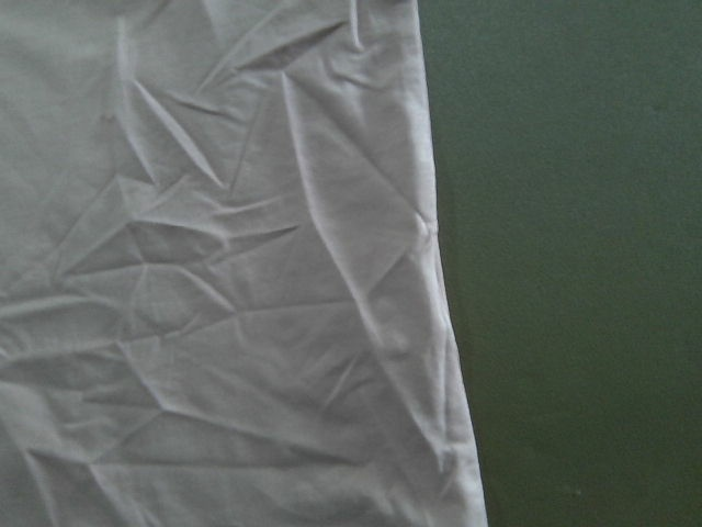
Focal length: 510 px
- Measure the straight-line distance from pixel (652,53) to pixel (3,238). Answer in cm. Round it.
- Estimated: 24 cm.
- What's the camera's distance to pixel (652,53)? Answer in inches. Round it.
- Roughly 7 in.
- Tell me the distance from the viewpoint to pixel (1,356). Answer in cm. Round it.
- Maybe 18 cm.
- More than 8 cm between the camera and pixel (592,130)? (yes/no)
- Yes.
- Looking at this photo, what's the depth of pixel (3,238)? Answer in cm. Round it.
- Pixel (3,238) sits about 19 cm away.
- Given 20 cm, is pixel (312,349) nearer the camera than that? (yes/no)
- Yes.
